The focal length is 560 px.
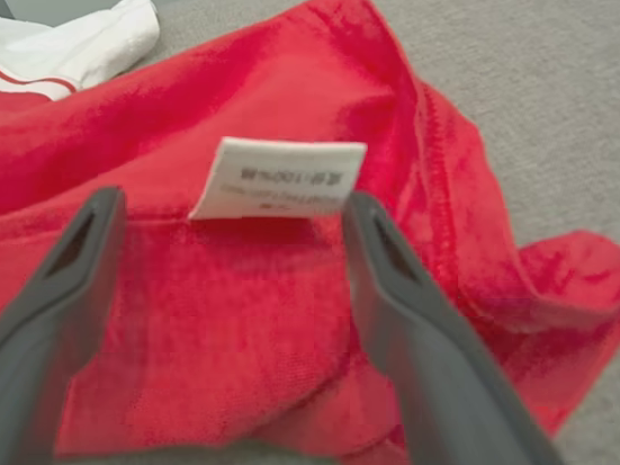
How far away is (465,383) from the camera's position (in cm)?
7.5

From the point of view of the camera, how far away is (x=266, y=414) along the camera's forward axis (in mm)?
118

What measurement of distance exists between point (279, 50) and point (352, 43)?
0.084 ft

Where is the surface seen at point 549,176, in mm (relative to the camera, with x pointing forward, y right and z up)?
(172, 70, 17)

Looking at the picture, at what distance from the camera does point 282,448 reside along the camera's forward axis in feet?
0.421

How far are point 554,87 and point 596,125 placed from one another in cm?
2.2

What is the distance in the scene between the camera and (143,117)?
0.163m

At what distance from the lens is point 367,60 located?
17.0cm

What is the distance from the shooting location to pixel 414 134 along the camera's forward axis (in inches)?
5.59

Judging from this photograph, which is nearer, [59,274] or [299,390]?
[59,274]

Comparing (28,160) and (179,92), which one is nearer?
(28,160)

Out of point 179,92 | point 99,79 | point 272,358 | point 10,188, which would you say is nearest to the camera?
point 272,358

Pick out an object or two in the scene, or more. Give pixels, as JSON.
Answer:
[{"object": "white label", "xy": [279, 178]}]

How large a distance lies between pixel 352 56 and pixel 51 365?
13.5 centimetres

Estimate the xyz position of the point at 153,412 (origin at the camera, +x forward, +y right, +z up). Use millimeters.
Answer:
(117, -33, -38)

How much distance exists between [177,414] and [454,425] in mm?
66

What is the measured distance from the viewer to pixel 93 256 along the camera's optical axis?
0.279 ft

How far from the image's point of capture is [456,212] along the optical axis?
0.429 feet
